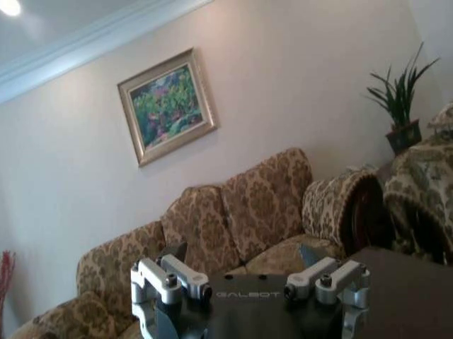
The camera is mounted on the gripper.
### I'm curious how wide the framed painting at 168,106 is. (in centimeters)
79.6

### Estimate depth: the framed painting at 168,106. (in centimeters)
222.0

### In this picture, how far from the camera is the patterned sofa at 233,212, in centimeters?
184.5

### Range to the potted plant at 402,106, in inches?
78.5

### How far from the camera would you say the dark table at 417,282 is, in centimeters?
57.1

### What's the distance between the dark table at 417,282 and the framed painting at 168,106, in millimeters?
2073

